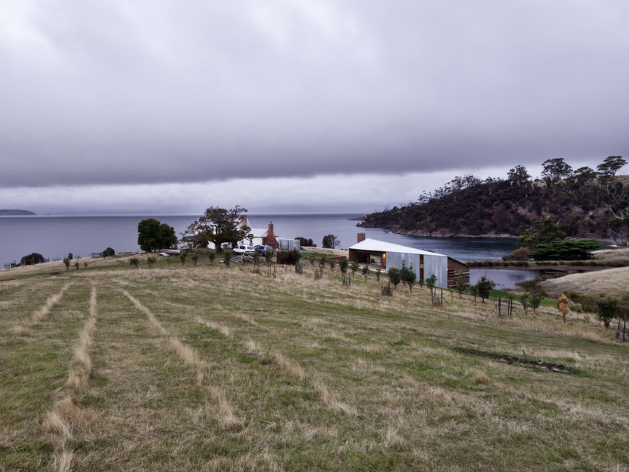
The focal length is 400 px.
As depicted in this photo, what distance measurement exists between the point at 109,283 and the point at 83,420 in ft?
83.3

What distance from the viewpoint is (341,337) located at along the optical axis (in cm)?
1464

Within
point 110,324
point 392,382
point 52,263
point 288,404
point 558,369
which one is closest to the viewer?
point 288,404

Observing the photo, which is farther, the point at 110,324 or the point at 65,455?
the point at 110,324

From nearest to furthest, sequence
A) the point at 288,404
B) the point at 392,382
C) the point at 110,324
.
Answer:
the point at 288,404, the point at 392,382, the point at 110,324

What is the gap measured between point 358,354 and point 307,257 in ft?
154

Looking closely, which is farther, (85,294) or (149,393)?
(85,294)

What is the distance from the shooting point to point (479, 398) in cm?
863

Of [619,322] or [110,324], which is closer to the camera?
[110,324]

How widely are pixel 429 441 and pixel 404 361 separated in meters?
5.55

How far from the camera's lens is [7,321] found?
49.2ft

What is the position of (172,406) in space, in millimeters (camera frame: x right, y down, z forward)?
(-2536, 3089, 7494)

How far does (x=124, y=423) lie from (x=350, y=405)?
3946 mm

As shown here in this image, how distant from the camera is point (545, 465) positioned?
5690 mm

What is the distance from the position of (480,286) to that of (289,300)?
17.8 m

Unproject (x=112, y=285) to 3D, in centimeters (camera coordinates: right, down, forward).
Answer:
(-1381, 341, 2889)

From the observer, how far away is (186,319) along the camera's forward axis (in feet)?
53.9

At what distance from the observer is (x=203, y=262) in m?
47.6

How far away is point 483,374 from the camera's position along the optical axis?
10.2 metres

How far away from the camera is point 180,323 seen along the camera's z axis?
51.1ft

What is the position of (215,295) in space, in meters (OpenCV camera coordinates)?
(-6.07, 3.71, 25.56)

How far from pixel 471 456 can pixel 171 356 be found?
7857 mm

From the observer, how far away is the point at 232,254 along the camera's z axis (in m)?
54.5
